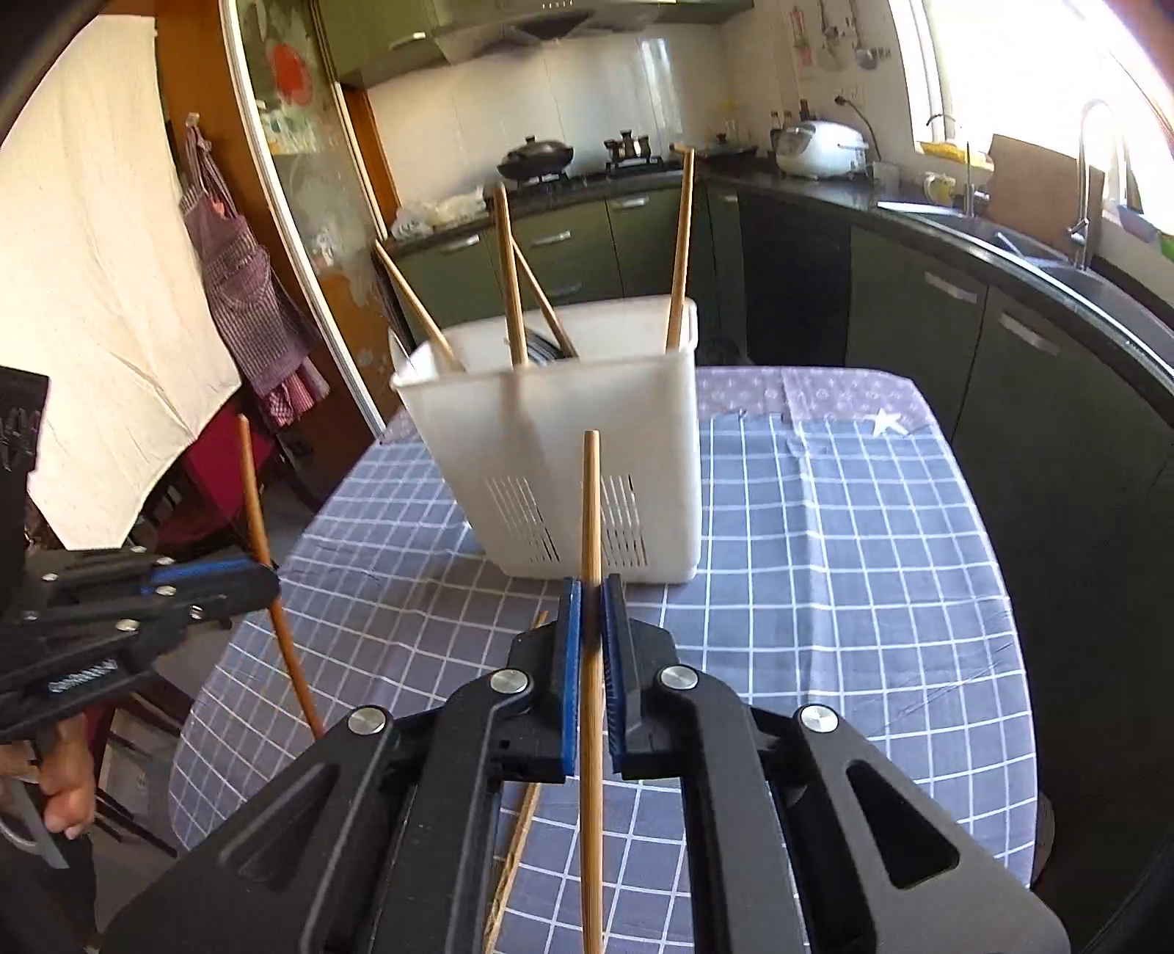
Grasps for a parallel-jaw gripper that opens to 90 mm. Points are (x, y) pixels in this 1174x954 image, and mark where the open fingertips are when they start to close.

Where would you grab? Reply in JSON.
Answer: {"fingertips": [[287, 681], [340, 690]]}

